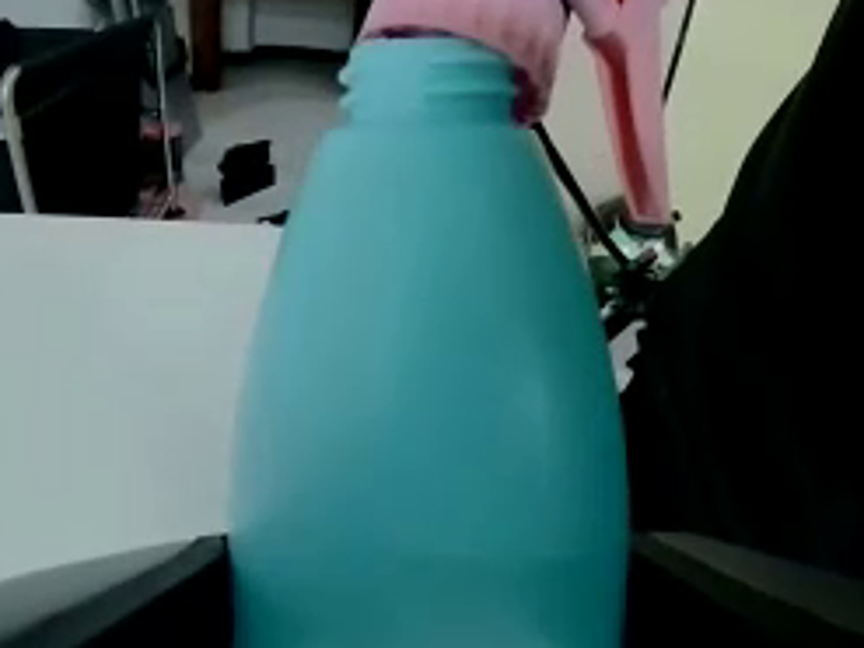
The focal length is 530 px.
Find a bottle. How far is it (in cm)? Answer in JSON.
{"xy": [425, 544], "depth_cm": 6.1}
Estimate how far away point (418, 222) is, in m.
0.064
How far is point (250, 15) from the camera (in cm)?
348.1
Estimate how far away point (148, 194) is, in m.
1.681
